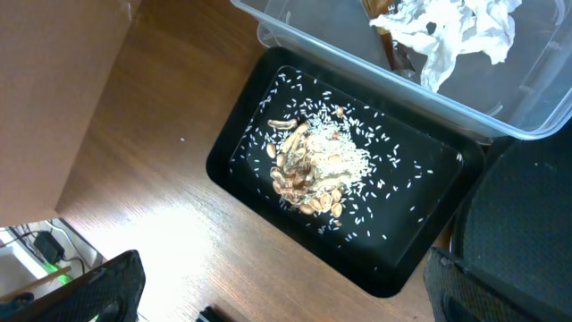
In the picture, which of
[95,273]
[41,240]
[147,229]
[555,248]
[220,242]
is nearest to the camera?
[95,273]

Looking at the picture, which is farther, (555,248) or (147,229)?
(147,229)

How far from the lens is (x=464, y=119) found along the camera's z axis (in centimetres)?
24.9

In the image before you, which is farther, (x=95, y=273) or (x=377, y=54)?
(x=377, y=54)

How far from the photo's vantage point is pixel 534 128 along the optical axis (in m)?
0.216

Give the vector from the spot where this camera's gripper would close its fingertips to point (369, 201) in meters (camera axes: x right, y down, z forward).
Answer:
(0.099, 0.013, 0.249)

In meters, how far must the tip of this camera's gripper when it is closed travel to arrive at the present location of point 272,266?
0.311

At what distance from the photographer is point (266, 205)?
1.267 feet

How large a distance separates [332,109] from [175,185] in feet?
0.860

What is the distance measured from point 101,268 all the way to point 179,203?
38.2 centimetres

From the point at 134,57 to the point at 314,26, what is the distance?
306 mm

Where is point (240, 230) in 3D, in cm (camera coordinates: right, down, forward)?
(-6.4, 9.5, 40.4)

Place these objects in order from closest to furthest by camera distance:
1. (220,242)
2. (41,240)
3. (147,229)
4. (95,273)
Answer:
1. (95,273)
2. (220,242)
3. (147,229)
4. (41,240)

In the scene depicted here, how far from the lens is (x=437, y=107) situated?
26.1 cm

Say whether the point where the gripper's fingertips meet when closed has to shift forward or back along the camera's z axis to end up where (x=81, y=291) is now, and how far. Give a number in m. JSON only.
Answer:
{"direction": "back", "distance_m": 0.027}

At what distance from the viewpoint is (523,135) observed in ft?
0.686

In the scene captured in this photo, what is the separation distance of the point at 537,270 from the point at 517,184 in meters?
0.087

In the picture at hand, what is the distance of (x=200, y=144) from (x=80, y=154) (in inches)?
10.07

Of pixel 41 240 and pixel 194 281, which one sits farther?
pixel 41 240

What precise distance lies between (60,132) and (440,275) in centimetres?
57.1

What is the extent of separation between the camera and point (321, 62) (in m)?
0.342

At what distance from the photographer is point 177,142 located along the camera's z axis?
44.4cm

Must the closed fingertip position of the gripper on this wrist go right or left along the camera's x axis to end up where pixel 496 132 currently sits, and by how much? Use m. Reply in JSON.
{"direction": "right", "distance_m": 0.174}

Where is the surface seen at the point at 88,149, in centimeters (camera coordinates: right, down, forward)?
(-35.2, -2.2, 50.9)

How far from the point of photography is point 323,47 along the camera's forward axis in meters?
0.271

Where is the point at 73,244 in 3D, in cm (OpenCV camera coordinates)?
(-130.3, 50.4, 175.5)

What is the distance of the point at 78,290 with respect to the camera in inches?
2.65
